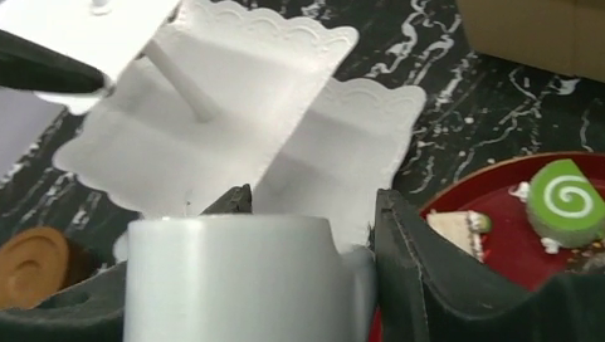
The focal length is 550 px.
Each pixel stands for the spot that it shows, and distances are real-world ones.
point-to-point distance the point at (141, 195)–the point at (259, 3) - 0.381 m.
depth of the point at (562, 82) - 0.476 m.
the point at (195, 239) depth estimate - 0.078 m.
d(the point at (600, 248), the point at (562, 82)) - 0.176 m.
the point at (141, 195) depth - 0.403 m.
